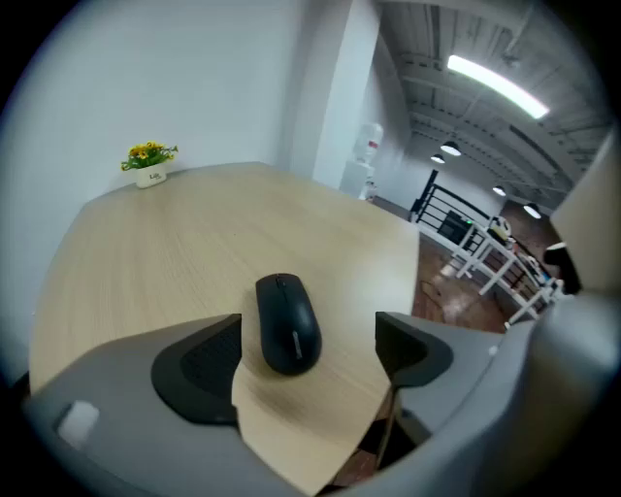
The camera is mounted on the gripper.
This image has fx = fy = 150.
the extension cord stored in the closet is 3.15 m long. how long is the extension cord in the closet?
3.15 m
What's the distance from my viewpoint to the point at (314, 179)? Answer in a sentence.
The camera is separated from the point at (314, 179) by 110.1 cm.
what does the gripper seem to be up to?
picking up or placing a mouse
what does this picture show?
a gripper's two fingers are on either side of a black computer mouse on a light wooden table, with a small pot of yellow flowers farther back.
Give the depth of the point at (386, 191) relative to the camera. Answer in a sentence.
The point at (386, 191) lies at roughly 481.1 cm from the camera.
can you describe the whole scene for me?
a light wood table stands against a pale wall, with a black mouse between the gripper's fingers and a small white pot of yellow flowers near the far edge. off to the right there's a big room with a water dispenser, a dark railing, some white furniture and lights hanging from the ceiling.
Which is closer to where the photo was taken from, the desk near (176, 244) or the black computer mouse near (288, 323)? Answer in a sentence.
Weighing the desk near (176, 244) against the black computer mouse near (288, 323) for camera distance, the nearer is the black computer mouse.
